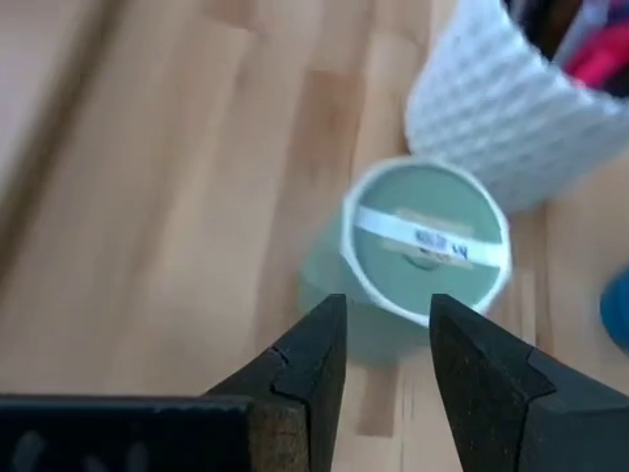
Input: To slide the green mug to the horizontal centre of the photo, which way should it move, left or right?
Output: Left.
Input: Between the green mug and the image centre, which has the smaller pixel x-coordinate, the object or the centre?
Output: The centre.
